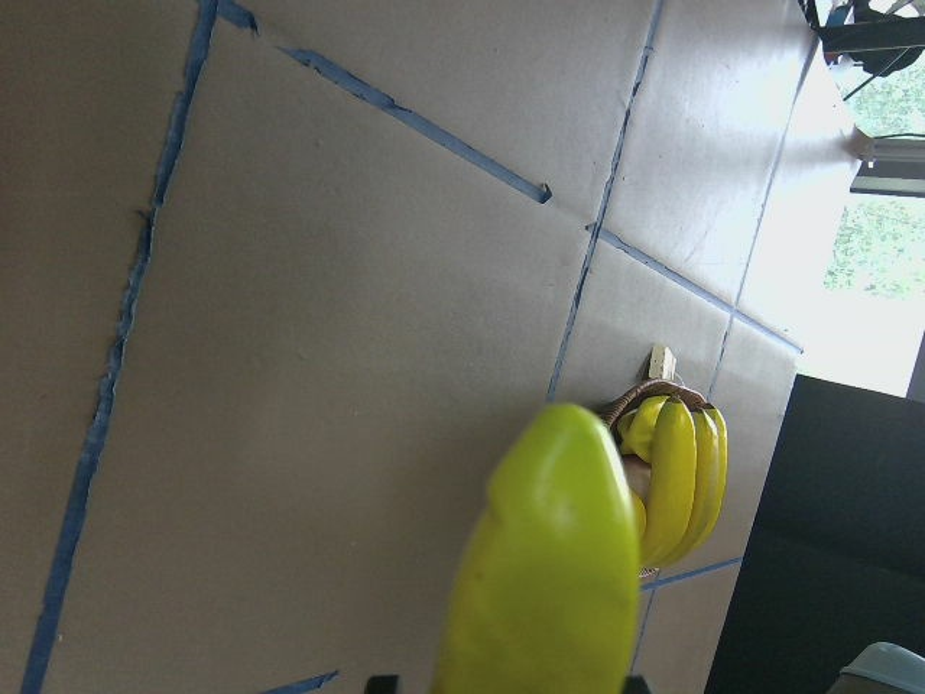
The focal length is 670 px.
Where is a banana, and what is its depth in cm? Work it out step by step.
Location: (672, 461)
Edge pixels: (664, 559), (679, 399)
Size in pixels = √((679 − 664)² + (559 − 399)²) = 161 px
Physical size ≈ 16.0 cm
Depth = focal length × physical size / size in pixels = 670 × 16.0 / 161 = 66.6 cm
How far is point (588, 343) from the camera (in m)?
0.662
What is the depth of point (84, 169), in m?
0.301
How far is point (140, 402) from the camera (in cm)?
34.3
